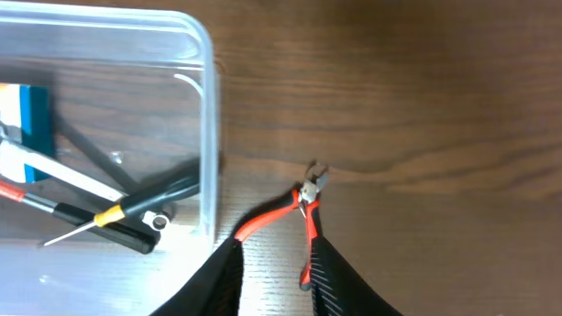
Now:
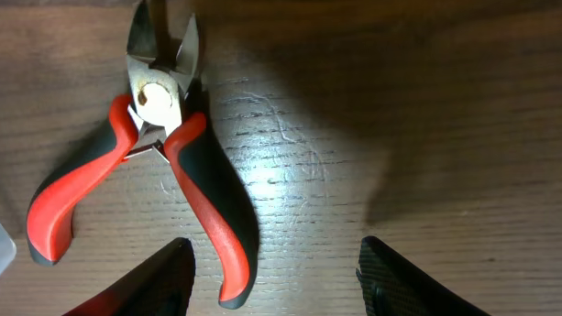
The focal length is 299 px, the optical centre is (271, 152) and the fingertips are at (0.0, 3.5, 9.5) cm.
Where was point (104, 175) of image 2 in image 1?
[284, 214]
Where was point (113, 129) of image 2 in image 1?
[292, 198]
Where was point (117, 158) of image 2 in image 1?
[290, 208]
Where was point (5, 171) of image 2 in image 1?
[226, 212]
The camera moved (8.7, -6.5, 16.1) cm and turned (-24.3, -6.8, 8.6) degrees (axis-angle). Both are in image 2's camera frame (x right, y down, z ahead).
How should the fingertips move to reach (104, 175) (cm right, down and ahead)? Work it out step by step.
In image 1: (284, 214)
Lens distortion: small
With the camera's turn undone = (284, 214) rotated by (24.3, 6.8, -8.6) degrees = (320, 80)
Parallax in x = 320 - 104 = 216 px
Pixels from centre = 320 - 271 = 49 px
Depth = (focal length * move right - pixels from centre * move ahead) / parallax = (299 * 8.7 - 49 * 16.1) / 216 = (2601.3 - 788.9) / 216 = 1812.4 / 216 = 8.4 cm
Right of the camera = (x - centre x) * depth / focal length = (104 - 271) * 8.4 / 299 = -4.7 cm
Down from the camera = (y - centre y) * depth / focal length = (175 - 152) * 8.4 / 299 = 0.6 cm
Offset = (right, down, depth) - fingertips = (-4.7, 0.6, 8.4) - (0.0, 3.5, 9.5) = (-4.7, -2.9, -1.1) cm
Is that point where the fingertips would close? no
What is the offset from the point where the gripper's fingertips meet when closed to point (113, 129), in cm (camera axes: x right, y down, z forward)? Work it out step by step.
In image 1: (292, 198)
Lens distortion: small
With the camera's turn undone = (292, 198) rotated by (24.3, 6.8, -8.6) degrees = (327, 62)
Parallax in x = 327 - 113 = 214 px
Pixels from centre = 327 - 271 = 56 px
Depth = (focal length * move right - pixels from centre * move ahead) / parallax = (299 * 8.7 - 56 * 16.1) / 214 = (2601.3 - 901.6) / 214 = 1699.7 / 214 = 7.9 cm
Right of the camera = (x - centre x) * depth / focal length = (113 - 271) * 7.9 / 299 = -4.2 cm
Down from the camera = (y - centre y) * depth / focal length = (129 - 152) * 7.9 / 299 = -0.6 cm
Offset = (right, down, depth) - fingertips = (-4.2, -0.6, 7.9) - (0.0, 3.5, 9.5) = (-4.2, -4.1, -1.6) cm
Is that point where the fingertips would close? no
